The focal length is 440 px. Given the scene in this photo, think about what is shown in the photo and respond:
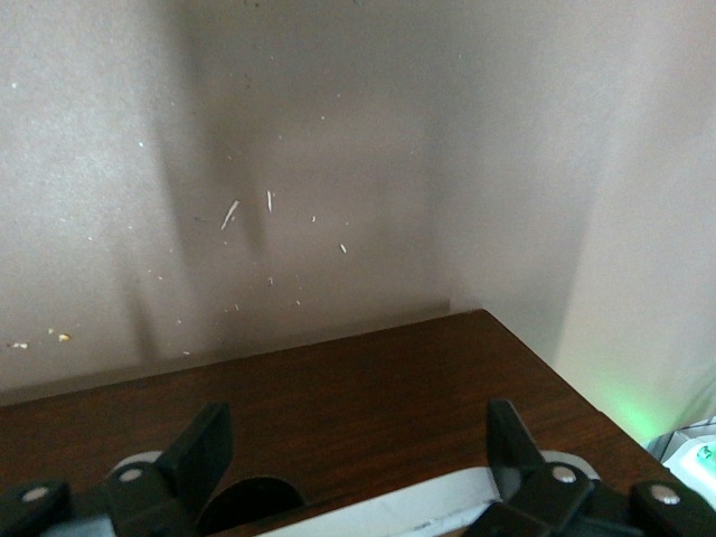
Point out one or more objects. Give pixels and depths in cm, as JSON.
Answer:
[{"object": "handle", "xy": [414, 498], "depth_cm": 14.2}]

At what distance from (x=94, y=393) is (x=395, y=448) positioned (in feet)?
0.511

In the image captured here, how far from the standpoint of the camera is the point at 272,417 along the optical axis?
0.205 m

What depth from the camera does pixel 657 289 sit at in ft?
1.190

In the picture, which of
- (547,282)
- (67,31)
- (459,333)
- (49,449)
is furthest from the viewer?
(547,282)

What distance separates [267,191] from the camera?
0.221m

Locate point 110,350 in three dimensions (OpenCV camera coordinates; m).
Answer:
(-0.134, 0.041, 0.229)

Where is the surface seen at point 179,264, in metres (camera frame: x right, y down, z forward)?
(-0.093, -0.005, 0.222)

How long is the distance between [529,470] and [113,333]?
209 millimetres

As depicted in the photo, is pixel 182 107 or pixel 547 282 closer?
pixel 182 107

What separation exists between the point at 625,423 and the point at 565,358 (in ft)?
0.514

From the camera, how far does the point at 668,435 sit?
492mm

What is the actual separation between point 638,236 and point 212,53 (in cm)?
31.6

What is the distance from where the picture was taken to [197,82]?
0.622ft

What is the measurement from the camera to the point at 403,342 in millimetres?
259

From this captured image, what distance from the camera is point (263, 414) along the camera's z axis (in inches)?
8.17

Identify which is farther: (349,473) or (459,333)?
(459,333)

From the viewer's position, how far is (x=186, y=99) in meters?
0.191
